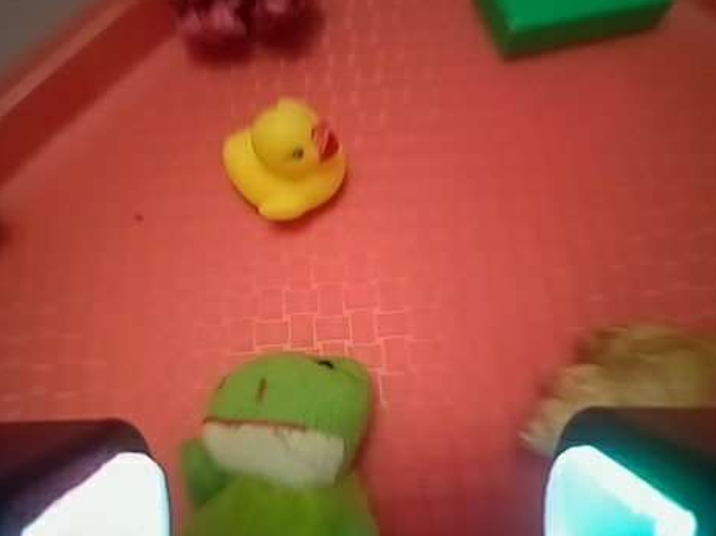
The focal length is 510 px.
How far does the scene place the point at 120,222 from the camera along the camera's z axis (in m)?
0.16

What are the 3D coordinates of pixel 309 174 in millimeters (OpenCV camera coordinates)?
(-14, -27, 145)

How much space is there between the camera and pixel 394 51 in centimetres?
17.6

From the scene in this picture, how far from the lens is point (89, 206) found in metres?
0.16

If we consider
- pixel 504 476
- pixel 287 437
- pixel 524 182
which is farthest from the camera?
pixel 524 182

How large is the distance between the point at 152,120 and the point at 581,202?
0.465 ft

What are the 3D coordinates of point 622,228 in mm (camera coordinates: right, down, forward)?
(80, -12, 155)

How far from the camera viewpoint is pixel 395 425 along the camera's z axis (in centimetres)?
13.8

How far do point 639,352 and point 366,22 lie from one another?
13.8 centimetres

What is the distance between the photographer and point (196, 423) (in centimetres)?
13.8

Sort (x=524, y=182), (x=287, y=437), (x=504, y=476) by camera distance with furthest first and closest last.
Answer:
1. (x=524, y=182)
2. (x=504, y=476)
3. (x=287, y=437)

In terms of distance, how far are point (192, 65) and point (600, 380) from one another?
160mm

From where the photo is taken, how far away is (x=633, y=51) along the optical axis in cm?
17.6

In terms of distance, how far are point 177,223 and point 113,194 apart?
0.081 ft

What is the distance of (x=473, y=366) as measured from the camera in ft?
0.47

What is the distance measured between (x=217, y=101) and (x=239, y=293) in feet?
0.22

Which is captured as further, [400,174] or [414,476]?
[400,174]

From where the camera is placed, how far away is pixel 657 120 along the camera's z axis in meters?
0.17

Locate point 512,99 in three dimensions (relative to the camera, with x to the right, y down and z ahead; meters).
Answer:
(0.051, -0.056, 0.169)

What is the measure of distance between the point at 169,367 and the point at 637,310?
0.14m

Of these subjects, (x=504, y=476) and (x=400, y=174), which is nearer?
(x=504, y=476)

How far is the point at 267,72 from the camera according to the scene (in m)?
0.17

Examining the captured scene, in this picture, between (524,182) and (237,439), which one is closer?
(237,439)
